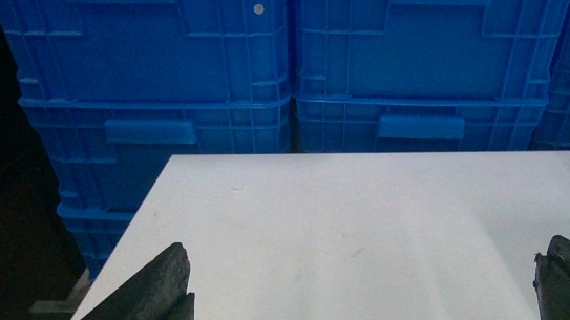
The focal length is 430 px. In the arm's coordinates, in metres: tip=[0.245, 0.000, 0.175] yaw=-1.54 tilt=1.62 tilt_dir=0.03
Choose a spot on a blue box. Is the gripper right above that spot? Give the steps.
Blue box: pixel (445, 18)
Going straight down, the gripper lands: below the picture
Gap right in the picture ≈ 0.120 m
Gap up in the picture ≈ 0.409 m
Picture right, in the arm's axes = (cos(yaw), sin(yaw)) = (cos(-1.54), sin(-1.54)) = (0.031, -1.000)
Picture up, in the arm's axes = (-sin(yaw), cos(yaw)) = (1.000, 0.031)
Move = gap right × picture right + gap up × picture up = 0.120 × (0.031, -1.000) + 0.409 × (1.000, 0.031) = (0.413, -0.107) m
New position = tip + move = (0.245, 0.000) + (0.413, -0.107) = (0.658, -0.107) m
Distance to move = √(0.413² + (-0.107)²) = 0.427 m
Lined up (within 0.02 m)? 0.427 ≥ 0.02, so no
